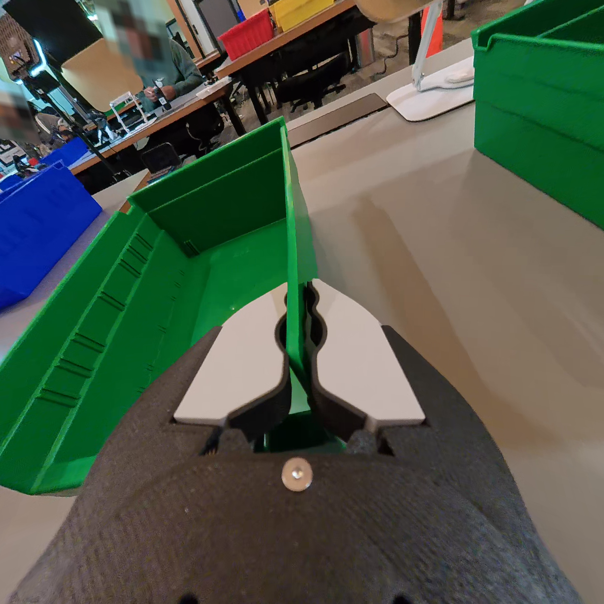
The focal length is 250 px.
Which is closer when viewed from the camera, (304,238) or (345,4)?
(304,238)

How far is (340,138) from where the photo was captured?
0.44 metres

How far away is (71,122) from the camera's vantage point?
1.38m

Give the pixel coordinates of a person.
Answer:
(179, 77)

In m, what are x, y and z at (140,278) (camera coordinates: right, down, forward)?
(-0.176, -0.026, 0.276)

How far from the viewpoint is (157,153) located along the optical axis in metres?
0.52

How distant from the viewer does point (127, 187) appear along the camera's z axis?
59.9cm

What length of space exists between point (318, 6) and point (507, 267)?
5.824 ft

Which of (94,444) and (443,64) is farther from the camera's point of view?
(443,64)

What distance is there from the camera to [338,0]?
1.24 metres

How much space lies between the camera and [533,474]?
12.4 centimetres

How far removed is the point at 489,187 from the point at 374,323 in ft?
0.82

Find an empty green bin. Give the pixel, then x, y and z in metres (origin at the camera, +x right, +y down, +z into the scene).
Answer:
(212,209), at (-0.114, -0.118, 0.323)

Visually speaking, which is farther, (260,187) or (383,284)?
(260,187)

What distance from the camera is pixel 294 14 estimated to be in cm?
125.4

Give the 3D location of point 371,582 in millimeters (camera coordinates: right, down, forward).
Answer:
(10, 42, 38)

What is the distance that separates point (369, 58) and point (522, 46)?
4286mm

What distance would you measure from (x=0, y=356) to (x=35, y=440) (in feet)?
0.76

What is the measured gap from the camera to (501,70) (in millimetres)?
214

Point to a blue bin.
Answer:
(39, 228)
